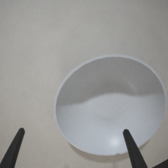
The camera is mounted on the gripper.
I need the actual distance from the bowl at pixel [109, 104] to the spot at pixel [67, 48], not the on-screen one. About 10.4 centimetres, straight-line.
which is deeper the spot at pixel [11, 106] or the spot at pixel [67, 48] The spot at pixel [11, 106], by depth.
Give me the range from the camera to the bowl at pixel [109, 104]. The camera is 18.5 centimetres from the bowl at pixel [109, 104].
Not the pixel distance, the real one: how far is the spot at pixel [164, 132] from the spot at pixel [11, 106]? It's about 31.1 centimetres.
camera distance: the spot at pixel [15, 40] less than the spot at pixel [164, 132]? yes
